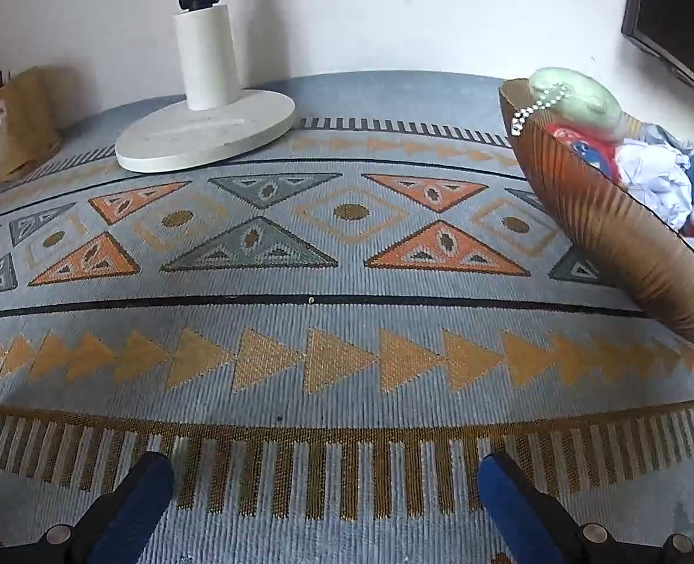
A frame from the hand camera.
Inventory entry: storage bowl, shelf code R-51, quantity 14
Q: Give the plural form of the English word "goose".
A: Geese
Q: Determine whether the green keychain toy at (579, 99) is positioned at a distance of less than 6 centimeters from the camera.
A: no
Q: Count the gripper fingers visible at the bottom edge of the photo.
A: Two gripper fingers
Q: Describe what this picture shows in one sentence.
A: A robot gripper faces a grey-blue patterned cloth with triangles and stripes, with a round white stand at the back and a brown leaf-shaped bowl of assorted items on the right.
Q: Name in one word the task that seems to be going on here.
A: Tidying
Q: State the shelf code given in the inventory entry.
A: The shelf code is R-51.
